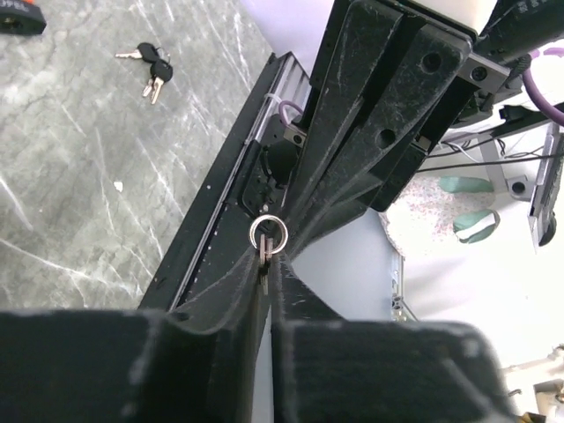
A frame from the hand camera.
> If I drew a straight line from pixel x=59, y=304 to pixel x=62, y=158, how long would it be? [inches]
4.6
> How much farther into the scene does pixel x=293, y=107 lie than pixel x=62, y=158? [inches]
13.0
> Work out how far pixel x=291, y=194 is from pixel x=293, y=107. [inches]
19.3
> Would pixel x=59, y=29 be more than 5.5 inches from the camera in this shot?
yes
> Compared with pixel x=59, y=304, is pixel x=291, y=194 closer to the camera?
yes
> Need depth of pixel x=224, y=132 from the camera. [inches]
17.8
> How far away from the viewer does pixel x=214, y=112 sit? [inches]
17.7
